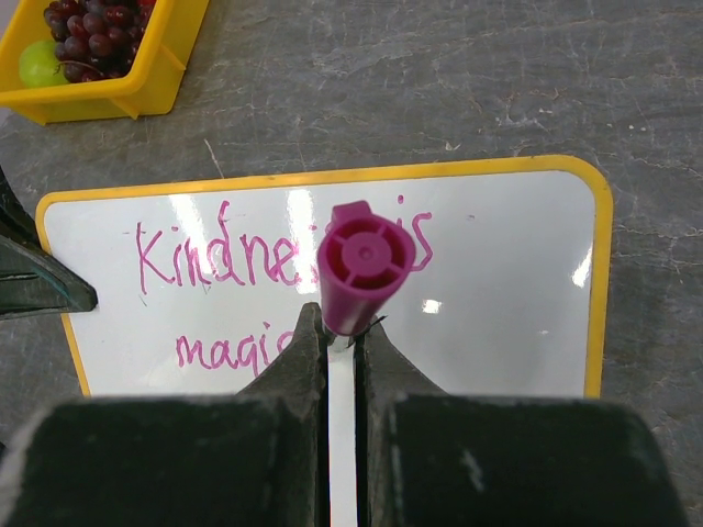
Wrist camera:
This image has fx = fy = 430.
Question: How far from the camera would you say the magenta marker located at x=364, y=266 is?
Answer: Around 2.4 inches

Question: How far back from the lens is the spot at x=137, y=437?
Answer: Around 1.4 inches

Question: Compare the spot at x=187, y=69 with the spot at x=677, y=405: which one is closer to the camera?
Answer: The spot at x=677, y=405

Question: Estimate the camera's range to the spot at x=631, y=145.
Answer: Around 11.5 inches

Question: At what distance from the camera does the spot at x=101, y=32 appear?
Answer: Around 17.0 inches

